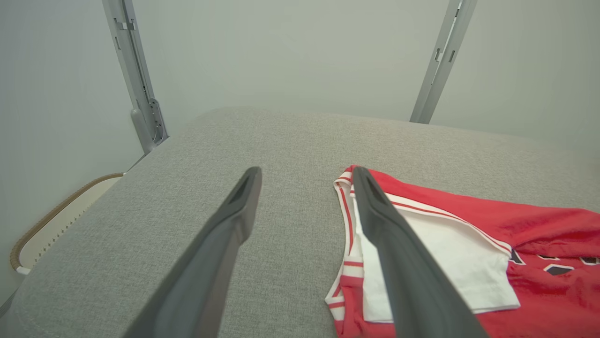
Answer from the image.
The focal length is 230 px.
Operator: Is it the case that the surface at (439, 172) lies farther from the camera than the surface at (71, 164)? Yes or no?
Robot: no
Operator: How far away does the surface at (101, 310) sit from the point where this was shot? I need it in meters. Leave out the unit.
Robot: 0.182
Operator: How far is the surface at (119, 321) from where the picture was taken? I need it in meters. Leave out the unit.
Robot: 0.178
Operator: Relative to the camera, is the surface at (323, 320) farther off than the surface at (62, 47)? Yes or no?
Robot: no
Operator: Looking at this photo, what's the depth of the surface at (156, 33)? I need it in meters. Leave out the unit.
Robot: 0.737
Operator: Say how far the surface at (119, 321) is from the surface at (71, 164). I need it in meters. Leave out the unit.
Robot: 0.544
